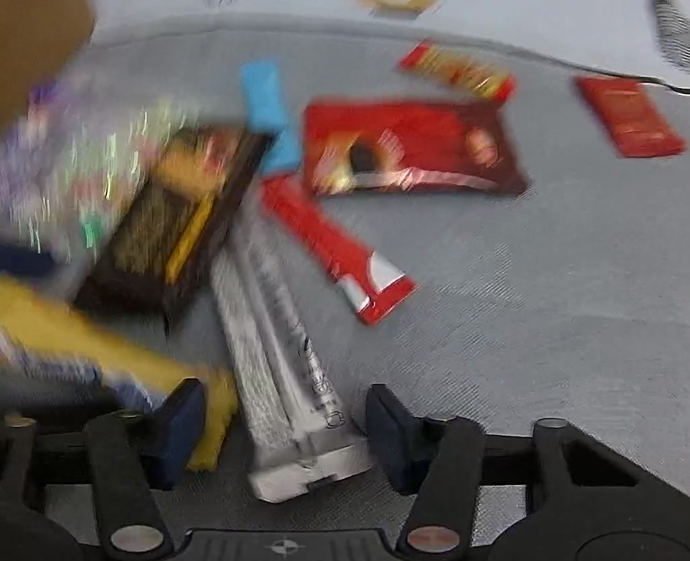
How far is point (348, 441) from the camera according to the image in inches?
5.80

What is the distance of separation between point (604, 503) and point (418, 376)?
0.394 ft

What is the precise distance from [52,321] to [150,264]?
0.044m

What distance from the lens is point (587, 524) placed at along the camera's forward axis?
58 millimetres

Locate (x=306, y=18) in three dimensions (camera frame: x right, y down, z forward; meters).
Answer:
(-0.024, -0.185, 0.324)

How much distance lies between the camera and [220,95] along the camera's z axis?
0.910ft

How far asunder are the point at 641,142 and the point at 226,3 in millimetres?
305

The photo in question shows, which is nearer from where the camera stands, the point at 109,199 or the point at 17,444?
the point at 17,444

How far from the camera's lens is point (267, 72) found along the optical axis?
287 mm

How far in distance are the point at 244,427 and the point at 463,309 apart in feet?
0.314

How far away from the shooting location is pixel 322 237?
8.29 inches

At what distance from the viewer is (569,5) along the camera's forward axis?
0.314 metres

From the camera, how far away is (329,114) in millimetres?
261

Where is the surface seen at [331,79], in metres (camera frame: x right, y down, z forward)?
(-0.006, -0.121, 0.287)

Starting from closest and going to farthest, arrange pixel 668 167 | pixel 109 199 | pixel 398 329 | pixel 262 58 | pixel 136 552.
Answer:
pixel 136 552
pixel 398 329
pixel 109 199
pixel 668 167
pixel 262 58

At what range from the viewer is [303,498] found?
15.3cm

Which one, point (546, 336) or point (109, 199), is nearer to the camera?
point (546, 336)

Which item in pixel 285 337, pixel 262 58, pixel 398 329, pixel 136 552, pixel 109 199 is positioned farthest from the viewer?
pixel 262 58

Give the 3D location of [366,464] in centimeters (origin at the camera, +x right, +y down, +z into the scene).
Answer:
(0.7, 5.5, 14.4)

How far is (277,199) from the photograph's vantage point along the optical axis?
220 mm

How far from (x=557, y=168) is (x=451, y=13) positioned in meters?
0.151

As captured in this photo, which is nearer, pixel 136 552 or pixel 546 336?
pixel 136 552
